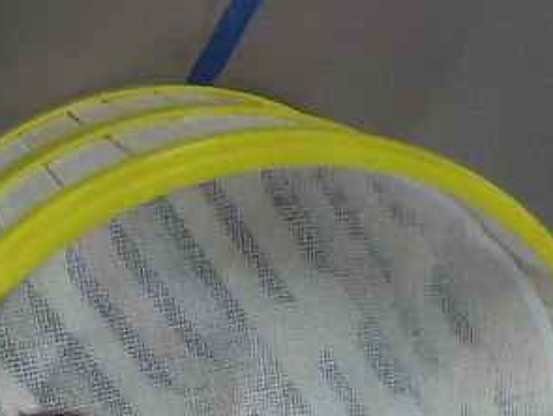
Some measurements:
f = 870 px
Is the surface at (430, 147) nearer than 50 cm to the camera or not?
Yes.

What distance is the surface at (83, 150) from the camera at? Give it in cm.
22.2 cm.

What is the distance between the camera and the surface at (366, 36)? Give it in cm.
33.6 cm.

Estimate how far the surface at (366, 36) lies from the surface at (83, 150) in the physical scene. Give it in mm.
148 mm.

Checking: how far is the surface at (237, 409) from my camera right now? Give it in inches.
9.9 in.

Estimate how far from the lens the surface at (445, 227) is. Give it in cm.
25.0 cm.

